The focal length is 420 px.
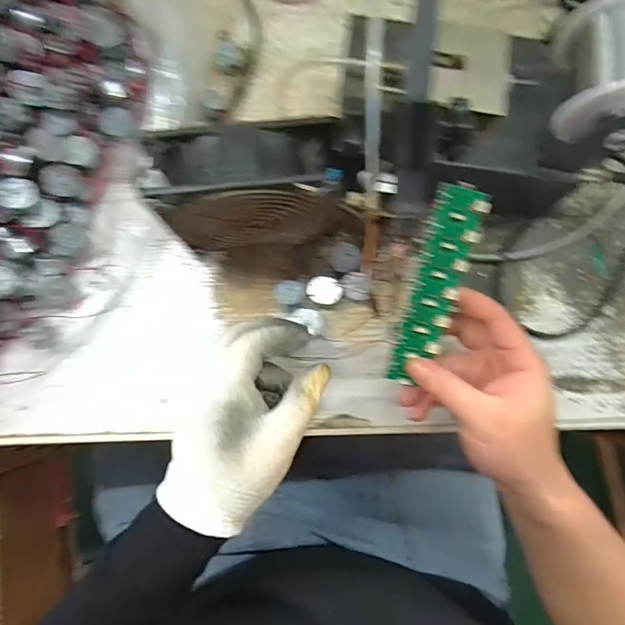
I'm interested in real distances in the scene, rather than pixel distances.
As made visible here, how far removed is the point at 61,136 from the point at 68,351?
6.62 inches

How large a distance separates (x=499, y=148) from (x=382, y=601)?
37.4cm

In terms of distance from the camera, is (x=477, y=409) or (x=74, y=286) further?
(x=74, y=286)

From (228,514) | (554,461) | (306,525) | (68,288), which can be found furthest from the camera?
(306,525)

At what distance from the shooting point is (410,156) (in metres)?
0.224

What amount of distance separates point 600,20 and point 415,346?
0.235 meters

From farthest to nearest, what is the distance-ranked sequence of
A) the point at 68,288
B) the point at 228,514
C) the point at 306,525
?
the point at 306,525
the point at 68,288
the point at 228,514

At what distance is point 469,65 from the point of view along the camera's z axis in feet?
0.933

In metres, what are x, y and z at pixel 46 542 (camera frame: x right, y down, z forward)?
(-0.372, 0.323, 0.594)

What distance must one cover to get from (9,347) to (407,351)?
307 millimetres

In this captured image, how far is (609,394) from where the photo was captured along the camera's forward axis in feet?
1.133

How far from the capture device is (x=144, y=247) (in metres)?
0.357

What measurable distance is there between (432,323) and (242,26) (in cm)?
31.7

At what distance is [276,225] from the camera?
0.309 meters

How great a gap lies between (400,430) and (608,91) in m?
0.262

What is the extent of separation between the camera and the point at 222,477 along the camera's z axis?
25.0cm

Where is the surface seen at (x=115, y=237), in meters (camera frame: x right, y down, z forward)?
(-0.163, -0.062, 0.351)

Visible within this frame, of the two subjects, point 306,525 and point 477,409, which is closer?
point 477,409

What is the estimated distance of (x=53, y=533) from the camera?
1.980 ft

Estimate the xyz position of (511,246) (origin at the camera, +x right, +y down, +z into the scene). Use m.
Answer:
(0.170, -0.056, 0.362)

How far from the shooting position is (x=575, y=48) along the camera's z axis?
10.92 inches

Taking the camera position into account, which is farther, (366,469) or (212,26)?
(366,469)

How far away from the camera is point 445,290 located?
0.943 ft
